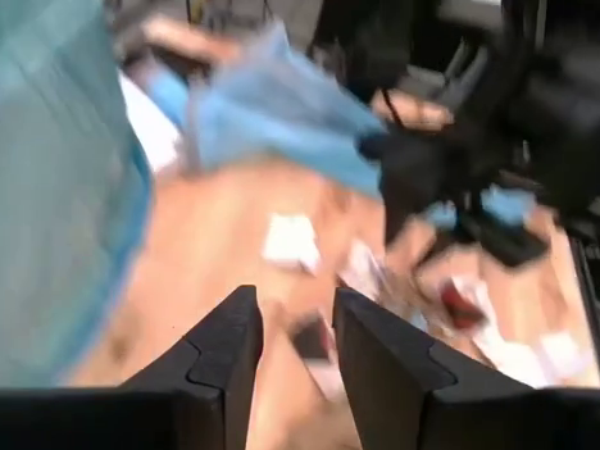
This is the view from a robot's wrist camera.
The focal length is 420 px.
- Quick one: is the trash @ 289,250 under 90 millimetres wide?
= yes
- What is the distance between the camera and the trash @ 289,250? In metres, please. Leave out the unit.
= 0.501
